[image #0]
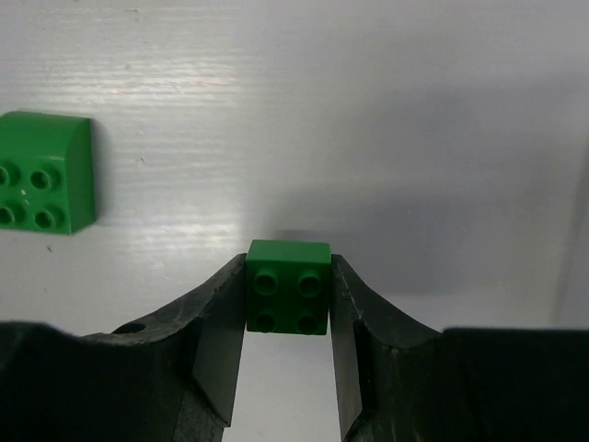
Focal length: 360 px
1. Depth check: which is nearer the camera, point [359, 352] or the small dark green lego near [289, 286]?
point [359, 352]
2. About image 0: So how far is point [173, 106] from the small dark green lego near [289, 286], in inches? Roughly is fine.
3 inches
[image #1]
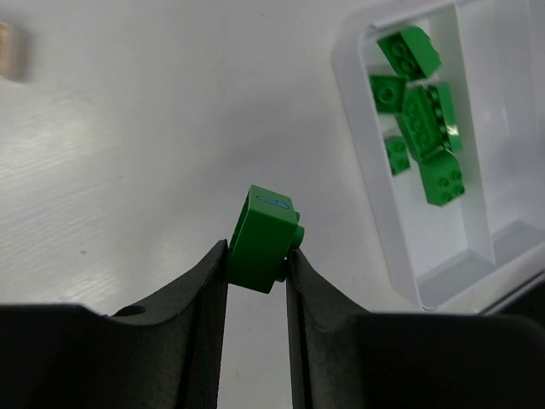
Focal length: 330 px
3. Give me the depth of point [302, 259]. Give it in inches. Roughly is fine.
5 inches
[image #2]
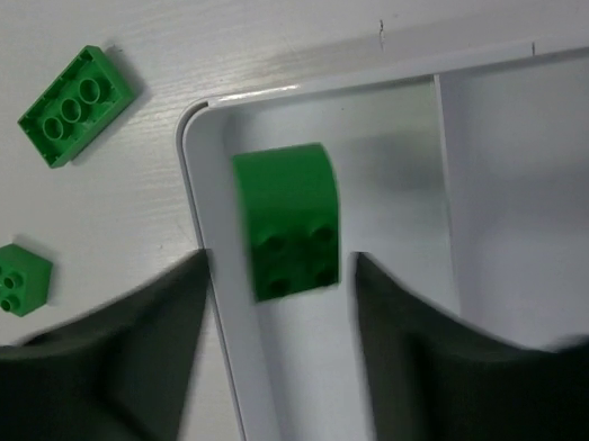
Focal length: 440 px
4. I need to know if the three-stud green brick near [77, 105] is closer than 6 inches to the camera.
no
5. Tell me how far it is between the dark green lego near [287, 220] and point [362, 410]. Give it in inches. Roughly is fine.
6 inches
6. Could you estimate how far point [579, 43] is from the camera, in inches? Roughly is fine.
5 inches
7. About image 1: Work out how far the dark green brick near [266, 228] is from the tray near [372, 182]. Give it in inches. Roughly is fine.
8 inches
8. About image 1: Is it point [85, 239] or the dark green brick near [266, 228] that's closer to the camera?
the dark green brick near [266, 228]
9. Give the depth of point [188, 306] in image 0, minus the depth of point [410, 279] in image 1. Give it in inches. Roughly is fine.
-9 inches
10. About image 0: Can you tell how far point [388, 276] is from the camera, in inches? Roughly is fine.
7 inches
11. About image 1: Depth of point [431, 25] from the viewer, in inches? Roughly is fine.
12 inches
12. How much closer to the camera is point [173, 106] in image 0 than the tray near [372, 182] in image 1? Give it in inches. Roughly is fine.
6 inches
